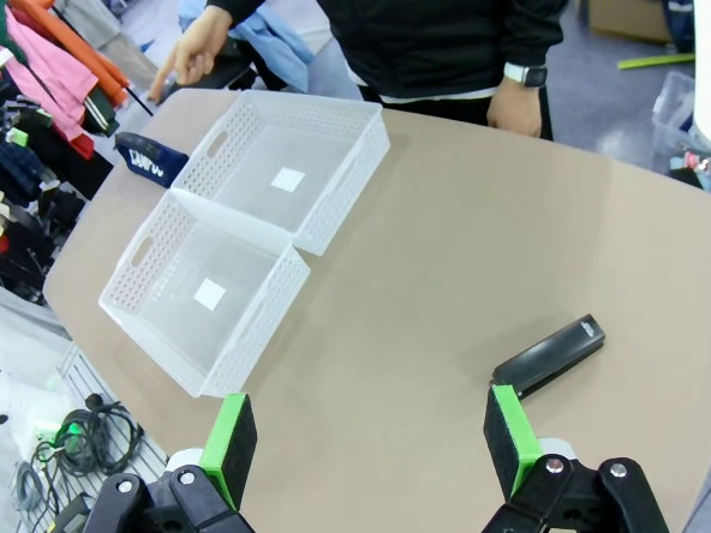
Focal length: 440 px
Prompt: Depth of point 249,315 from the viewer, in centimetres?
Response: around 47.3 centimetres

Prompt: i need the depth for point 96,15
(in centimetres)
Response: around 235.0 centimetres

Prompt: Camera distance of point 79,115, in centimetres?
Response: around 153.1 centimetres

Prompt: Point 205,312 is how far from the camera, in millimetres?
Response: around 594 millimetres

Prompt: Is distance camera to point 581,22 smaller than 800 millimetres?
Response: no

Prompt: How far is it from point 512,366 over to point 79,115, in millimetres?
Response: around 1913 millimetres

